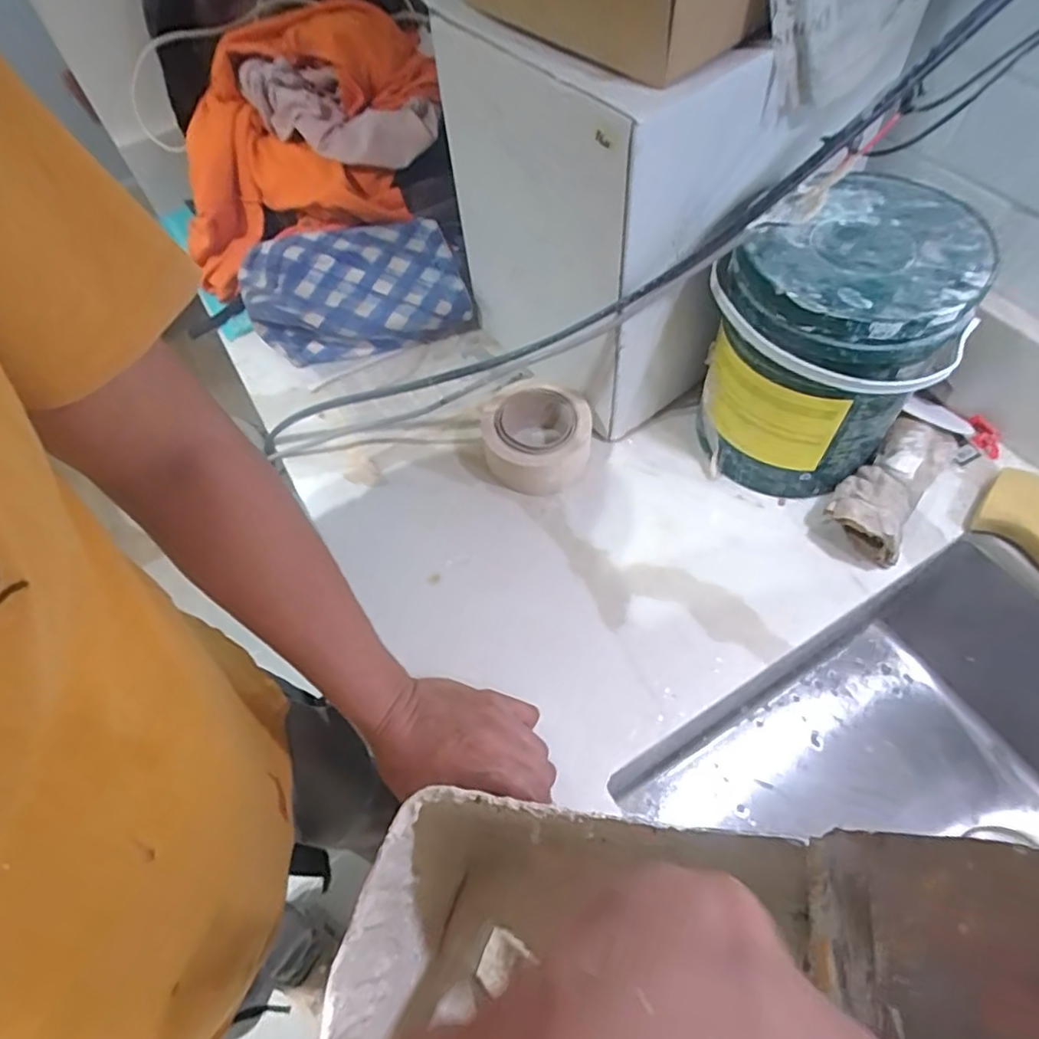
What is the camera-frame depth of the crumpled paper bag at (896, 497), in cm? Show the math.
Opposite edges: (926, 424), (855, 550)
Real size parallel to the image plane ≈ 13.1 cm
Size in pixels = √((926 - 855)² + (550 - 424)²) = 145 px
Focal length ≈ 610 px
Distance = focal length × real size / size in pixels = 610 × 13.1 / 145 = 55.1 cm
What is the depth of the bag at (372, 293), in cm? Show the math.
Opposite edges: (244, 308), (463, 272)
Real size parallel to the image plane ≈ 25.6 cm
Size in pixels = √((463 - 244)² + (308 - 272)²) = 222 px
Distance = focal length × real size / size in pixels = 610 × 25.6 / 222 = 70.3 cm
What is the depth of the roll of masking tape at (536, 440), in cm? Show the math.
Opposite edges: (536, 384), (536, 496)
Real size parallel to the image plane ≈ 11.1 cm
Size in pixels = 496 - 384 = 112 px
Distance = focal length × real size / size in pixels = 610 × 11.1 / 112 = 60.5 cm
